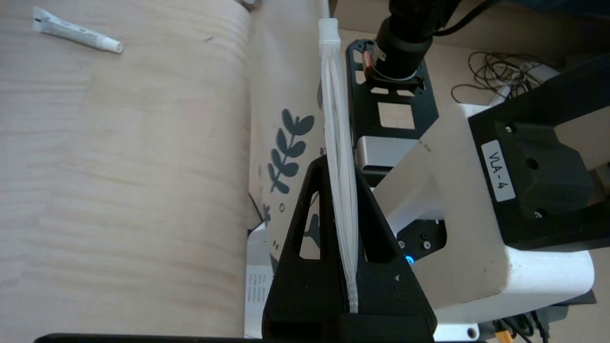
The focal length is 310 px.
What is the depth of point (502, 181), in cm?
18.5
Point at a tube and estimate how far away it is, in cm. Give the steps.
Position in the image: (76, 32)
Edge pixels: (32, 17), (119, 53)
Apparent size = √((119 - 32)² + (53 - 17)²) = 94 px
Real size ≈ 8.8 cm
Depth = focal length · real size / apparent size = 310 · 8.8 / 94 = 29.0 cm
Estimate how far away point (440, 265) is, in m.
0.24
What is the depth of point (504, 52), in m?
1.61
